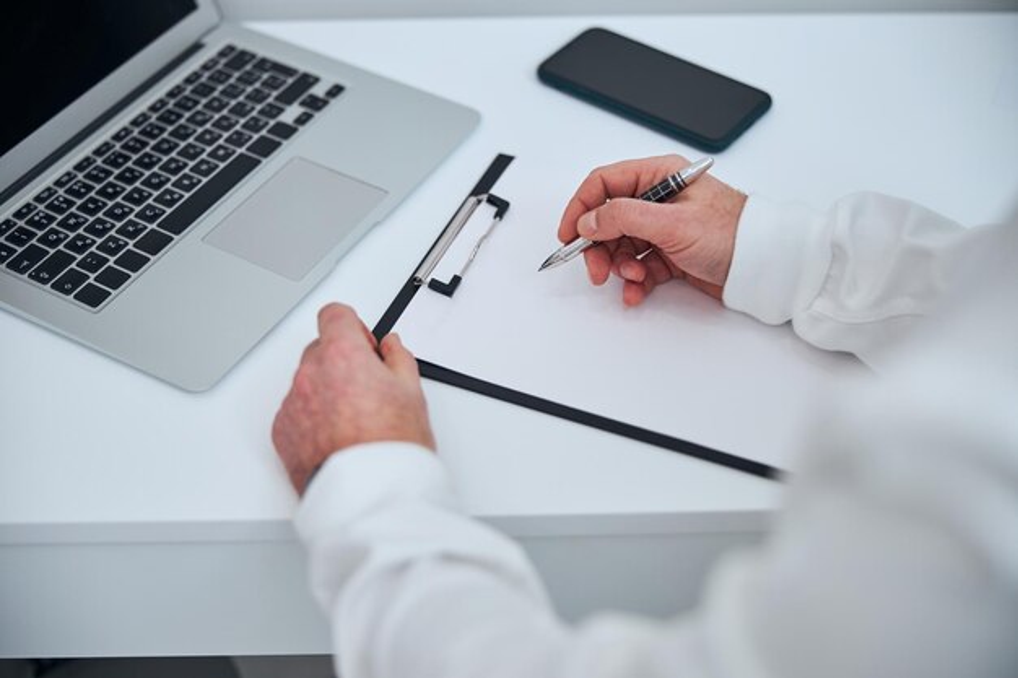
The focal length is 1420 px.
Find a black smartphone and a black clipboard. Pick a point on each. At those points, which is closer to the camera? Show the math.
Black smartphone: pixel (654, 88), depth: about 101.5 cm
Black clipboard: pixel (519, 395), depth: about 83.1 cm
Compare the depths: 83.1 < 101.5
Closer: black clipboard
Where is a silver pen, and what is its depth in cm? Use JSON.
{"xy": [649, 195], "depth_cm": 89.7}
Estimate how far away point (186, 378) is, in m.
0.840
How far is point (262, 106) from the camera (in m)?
0.987
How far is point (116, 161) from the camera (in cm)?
94.4
